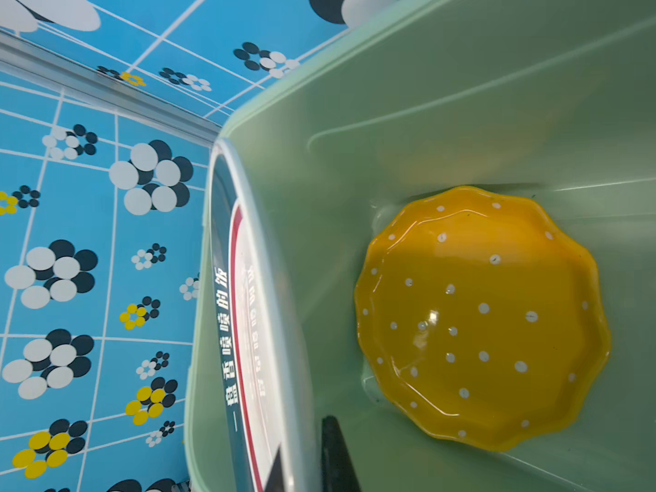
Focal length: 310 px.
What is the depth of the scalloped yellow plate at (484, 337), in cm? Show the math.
Physical size ≈ 18.4 cm
Edges: (400, 408), (564, 233)
Size in pixels = √((564 − 400)² + (408 − 233)²) = 240 px
Depth = focal length × physical size ÷ size in pixels = 310 × 18.4 ÷ 240 = 23.8 cm
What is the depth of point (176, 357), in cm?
66.4
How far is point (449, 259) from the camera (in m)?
0.269
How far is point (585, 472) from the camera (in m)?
0.209
